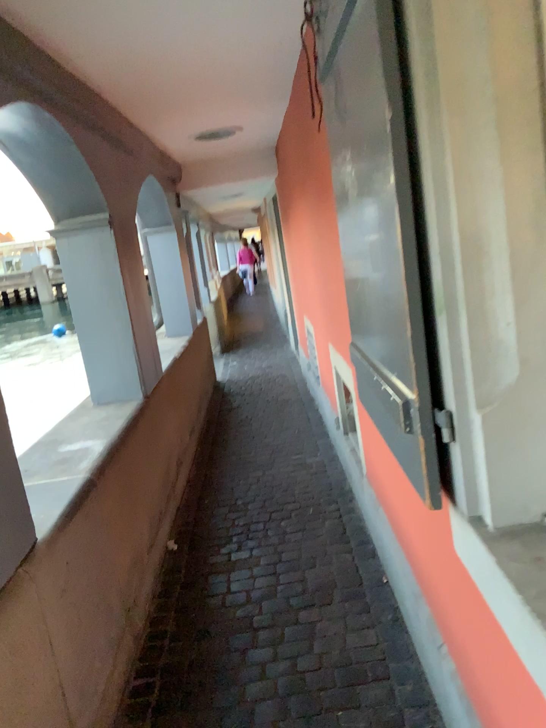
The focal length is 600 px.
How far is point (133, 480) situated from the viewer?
8.71ft

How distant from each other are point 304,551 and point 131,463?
2.90 feet

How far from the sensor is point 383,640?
2.10 metres

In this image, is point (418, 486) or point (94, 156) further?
point (94, 156)

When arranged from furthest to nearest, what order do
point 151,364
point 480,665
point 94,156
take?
point 151,364 → point 94,156 → point 480,665

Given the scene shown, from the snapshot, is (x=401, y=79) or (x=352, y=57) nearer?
(x=401, y=79)

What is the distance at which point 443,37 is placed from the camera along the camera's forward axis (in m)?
0.99

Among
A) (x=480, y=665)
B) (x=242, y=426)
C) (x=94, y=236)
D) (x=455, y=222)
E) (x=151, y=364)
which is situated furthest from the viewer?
(x=242, y=426)

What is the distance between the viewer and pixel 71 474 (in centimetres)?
211

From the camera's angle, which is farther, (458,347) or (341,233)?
(341,233)

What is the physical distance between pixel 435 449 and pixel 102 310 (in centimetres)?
224

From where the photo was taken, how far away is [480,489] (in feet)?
3.82

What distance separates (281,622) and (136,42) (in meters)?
2.22

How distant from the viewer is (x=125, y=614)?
7.33 ft

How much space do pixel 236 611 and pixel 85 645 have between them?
2.49 ft

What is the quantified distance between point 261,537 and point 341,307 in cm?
126

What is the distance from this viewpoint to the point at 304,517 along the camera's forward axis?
309 centimetres

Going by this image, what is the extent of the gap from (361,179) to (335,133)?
392 millimetres

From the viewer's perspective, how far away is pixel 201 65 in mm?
2576

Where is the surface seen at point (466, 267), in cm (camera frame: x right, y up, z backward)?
(34, 16, -106)

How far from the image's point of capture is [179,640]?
229 cm

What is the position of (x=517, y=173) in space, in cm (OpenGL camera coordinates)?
(41, 30, -100)

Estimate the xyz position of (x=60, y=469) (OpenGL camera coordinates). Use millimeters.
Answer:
(-754, -403, -2152)
